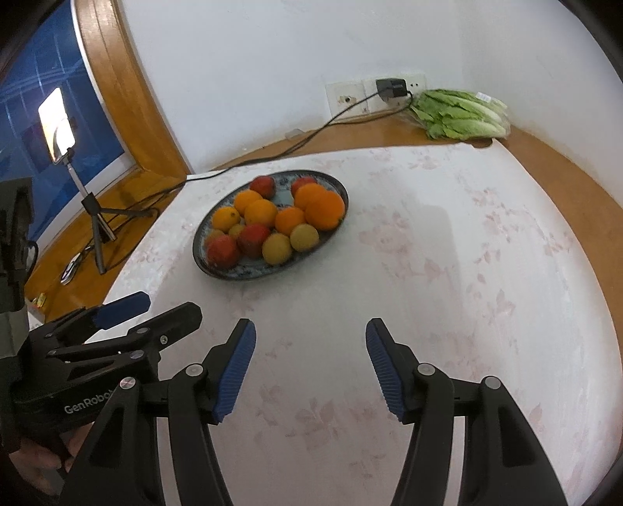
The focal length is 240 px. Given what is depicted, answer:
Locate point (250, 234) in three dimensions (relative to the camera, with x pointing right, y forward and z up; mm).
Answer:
(-54, 206, 24)

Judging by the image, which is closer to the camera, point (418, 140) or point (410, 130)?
point (418, 140)

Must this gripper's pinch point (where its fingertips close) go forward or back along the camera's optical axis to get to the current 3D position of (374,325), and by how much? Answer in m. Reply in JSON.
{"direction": "back", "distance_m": 0.025}

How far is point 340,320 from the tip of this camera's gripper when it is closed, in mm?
45

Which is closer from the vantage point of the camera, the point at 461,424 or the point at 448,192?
the point at 461,424

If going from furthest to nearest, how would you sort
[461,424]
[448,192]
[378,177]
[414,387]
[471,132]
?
[471,132] > [378,177] > [448,192] > [461,424] > [414,387]

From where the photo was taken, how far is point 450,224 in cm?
20.1

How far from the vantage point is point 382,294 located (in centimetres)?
17.6

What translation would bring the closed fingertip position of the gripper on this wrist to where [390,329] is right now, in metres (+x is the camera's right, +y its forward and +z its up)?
(0.053, 0.027, -0.011)

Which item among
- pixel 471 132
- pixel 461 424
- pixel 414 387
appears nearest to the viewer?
pixel 414 387

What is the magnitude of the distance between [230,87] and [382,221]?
1.314 feet

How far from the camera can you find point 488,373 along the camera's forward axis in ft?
0.370

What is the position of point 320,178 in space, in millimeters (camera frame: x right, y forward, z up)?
(10, 274, 98)

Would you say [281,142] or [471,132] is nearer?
[471,132]

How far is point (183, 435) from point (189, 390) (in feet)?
0.062

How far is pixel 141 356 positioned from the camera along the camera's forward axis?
2.99 inches

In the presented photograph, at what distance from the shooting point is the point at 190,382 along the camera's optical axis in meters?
0.066

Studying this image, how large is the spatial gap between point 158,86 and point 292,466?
57.7 centimetres

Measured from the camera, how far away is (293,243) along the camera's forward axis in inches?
7.73

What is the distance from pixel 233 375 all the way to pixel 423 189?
0.259m

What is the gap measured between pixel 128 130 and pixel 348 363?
0.540 m

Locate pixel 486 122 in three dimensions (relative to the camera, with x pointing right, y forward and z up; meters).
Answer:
(0.302, 0.281, 0.242)

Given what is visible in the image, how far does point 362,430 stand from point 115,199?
23.94 inches

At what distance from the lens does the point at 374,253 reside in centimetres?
20.3

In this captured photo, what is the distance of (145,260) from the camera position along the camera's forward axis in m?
0.284

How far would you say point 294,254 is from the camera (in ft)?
0.676

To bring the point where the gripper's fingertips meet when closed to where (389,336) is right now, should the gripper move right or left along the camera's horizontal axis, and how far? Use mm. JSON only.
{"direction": "right", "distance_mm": 32}
